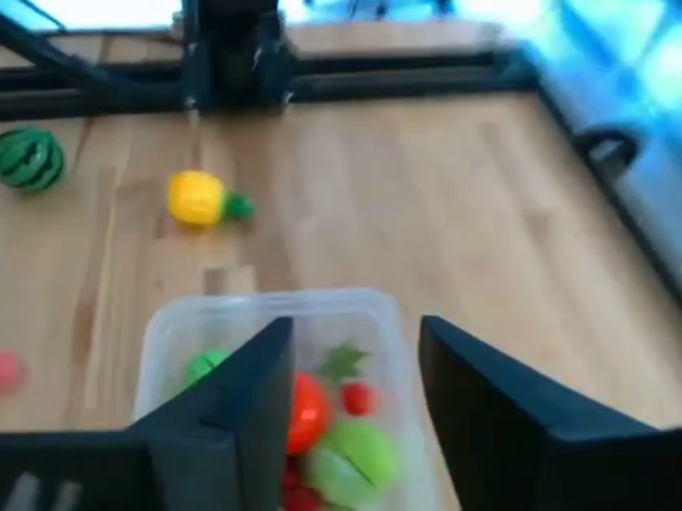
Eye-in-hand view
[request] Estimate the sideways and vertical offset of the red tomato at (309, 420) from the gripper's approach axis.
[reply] Left 16 millimeters, down 147 millimeters
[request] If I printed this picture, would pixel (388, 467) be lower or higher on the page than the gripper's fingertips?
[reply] Lower
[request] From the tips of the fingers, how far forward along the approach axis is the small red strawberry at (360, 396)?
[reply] Approximately 184 millimeters
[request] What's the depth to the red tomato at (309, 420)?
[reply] Approximately 294 millimeters
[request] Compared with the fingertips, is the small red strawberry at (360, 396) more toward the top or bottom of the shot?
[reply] Bottom
